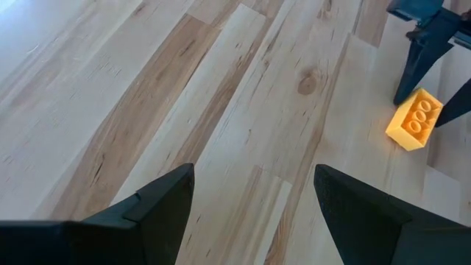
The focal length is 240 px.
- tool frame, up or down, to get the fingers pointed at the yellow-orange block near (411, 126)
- It's down.
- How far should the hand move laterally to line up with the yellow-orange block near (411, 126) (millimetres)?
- Maybe 174 mm to the right.
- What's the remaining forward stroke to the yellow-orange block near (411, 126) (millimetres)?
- About 143 mm, forward only.
